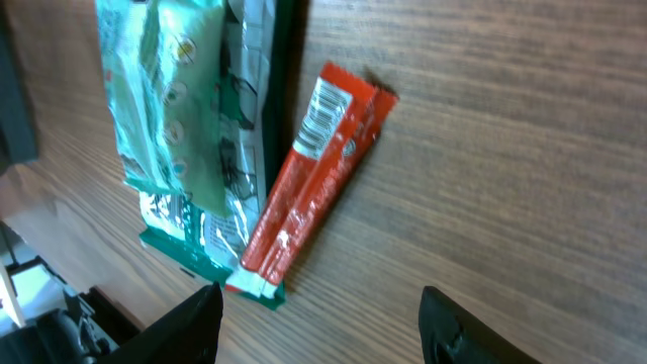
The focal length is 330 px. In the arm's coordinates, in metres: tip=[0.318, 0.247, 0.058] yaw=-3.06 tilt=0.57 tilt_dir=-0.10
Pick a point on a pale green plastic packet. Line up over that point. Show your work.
Pale green plastic packet: pixel (160, 34)
Spot straight below the gripper: (401, 216)
Error right in the image ≈ -0.097 m
Error up in the image ≈ 0.077 m
Image right, in the arm's axes = (cos(yaw), sin(yaw)) = (cos(-3.06), sin(-3.06)) = (-0.997, -0.082)
Image up, in the arm's axes = (-sin(yaw), cos(yaw)) = (0.082, -0.997)
Move = error right × image right + error up × image up = -0.097 × (-0.997, -0.082) + 0.077 × (0.082, -0.997) = (0.103, -0.069) m
Target = tip + move = (0.318, 0.247) + (0.103, -0.069) = (0.421, 0.178) m
Length of the move = √(0.103² + (-0.069)²) = 0.124 m
Lined up already (within 0.02 m)? 0.124 ≥ 0.02, so no
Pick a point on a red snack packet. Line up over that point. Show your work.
Red snack packet: pixel (351, 106)
Spot straight below the gripper: (401, 216)
Error right in the image ≈ -0.020 m
Error up in the image ≈ 0.049 m
Image right, in the arm's axes = (cos(yaw), sin(yaw)) = (cos(-3.06), sin(-3.06)) = (-0.997, -0.082)
Image up, in the arm's axes = (-sin(yaw), cos(yaw)) = (0.082, -0.997)
Move = error right × image right + error up × image up = -0.020 × (-0.997, -0.082) + 0.049 × (0.082, -0.997) = (0.024, -0.047) m
Target = tip + move = (0.318, 0.247) + (0.024, -0.047) = (0.342, 0.200) m
Length of the move = √(0.024² + (-0.047)²) = 0.053 m
Lined up already (within 0.02 m)? 0.053 ≥ 0.02, so no
